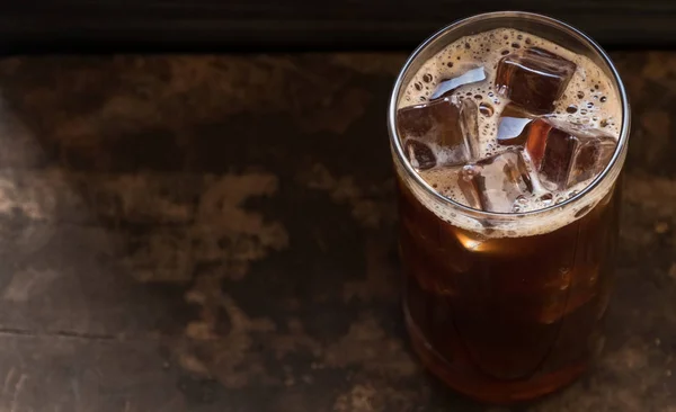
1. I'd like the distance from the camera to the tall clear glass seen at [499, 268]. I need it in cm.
About 49.0 cm.
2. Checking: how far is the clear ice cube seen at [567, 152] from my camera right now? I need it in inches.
Roughly 18.8 in from the viewpoint.
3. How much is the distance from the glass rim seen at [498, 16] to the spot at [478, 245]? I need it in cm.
About 8.4 cm, straight-line.
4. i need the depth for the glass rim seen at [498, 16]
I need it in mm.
Depth: 508 mm.
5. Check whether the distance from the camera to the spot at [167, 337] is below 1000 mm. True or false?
true
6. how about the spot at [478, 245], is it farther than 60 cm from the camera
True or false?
false
